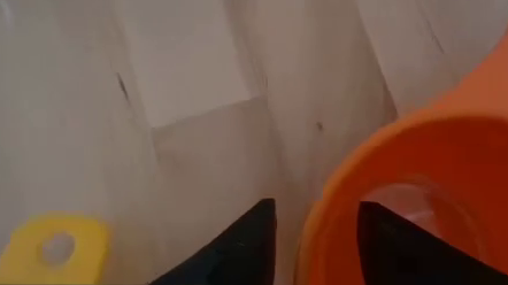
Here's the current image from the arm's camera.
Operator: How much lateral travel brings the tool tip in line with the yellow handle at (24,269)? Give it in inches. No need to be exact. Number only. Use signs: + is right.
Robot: -3
